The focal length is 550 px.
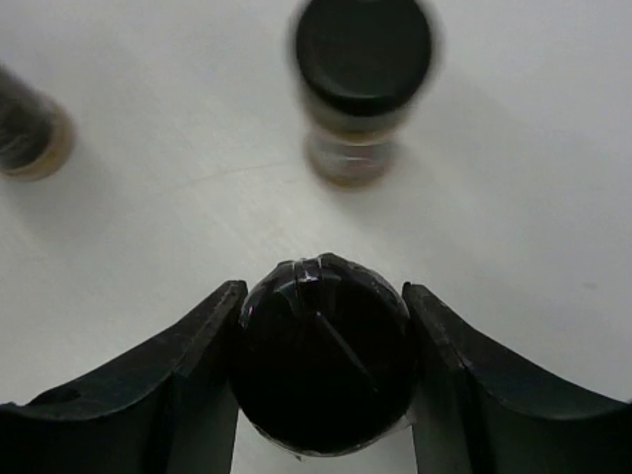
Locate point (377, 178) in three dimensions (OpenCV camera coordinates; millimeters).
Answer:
(27, -26, 243)

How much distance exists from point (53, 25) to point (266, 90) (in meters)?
0.107

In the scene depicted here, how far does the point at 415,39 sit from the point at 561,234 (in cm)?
13.5

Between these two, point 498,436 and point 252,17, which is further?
point 252,17

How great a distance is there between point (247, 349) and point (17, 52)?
217mm

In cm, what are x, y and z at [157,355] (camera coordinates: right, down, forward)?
(-2.7, 2.0, 9.4)

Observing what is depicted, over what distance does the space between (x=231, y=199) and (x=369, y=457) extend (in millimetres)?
123

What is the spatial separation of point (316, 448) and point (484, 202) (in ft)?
0.523

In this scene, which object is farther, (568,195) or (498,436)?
(568,195)

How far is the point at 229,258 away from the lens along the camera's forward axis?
0.789 ft

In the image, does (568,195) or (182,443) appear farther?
(568,195)

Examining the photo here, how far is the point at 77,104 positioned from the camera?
9.88 inches

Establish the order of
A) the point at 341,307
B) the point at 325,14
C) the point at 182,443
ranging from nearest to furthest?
the point at 182,443 < the point at 341,307 < the point at 325,14

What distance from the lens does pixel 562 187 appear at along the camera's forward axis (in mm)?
243

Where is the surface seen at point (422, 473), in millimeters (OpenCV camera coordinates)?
(22, 49, 116)

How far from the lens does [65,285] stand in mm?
240

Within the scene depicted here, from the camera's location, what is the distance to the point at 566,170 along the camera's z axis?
0.244m

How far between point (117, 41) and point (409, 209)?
15.7 centimetres

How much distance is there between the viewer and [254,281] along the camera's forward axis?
23.9 cm

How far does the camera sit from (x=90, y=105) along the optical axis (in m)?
0.251

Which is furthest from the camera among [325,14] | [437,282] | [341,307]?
[437,282]

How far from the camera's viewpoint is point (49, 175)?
0.246 metres

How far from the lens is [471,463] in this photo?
0.242ft
